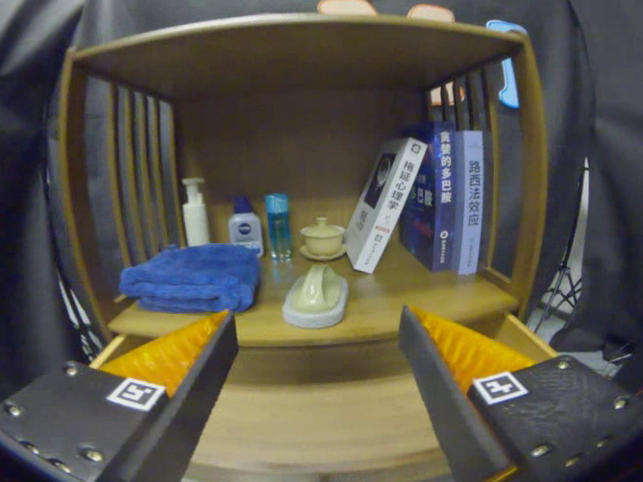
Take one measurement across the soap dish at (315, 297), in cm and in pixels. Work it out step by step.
True size ≈ 7.1 cm
Edge pixels: (288, 291), (346, 303)
Apparent size = √((346 - 288)² + (303 - 291)²) = 59 px
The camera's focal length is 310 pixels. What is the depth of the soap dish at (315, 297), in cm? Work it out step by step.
Distance from the camera = focal length · true size / apparent size = 310 · 7.1 / 59 = 37.3 cm
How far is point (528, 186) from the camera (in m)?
0.321
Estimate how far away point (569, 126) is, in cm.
71.0
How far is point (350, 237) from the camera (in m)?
0.597
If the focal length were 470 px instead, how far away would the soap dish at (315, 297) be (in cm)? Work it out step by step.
Distance from the camera = focal length · true size / apparent size = 470 · 7.1 / 59 = 56.6 cm
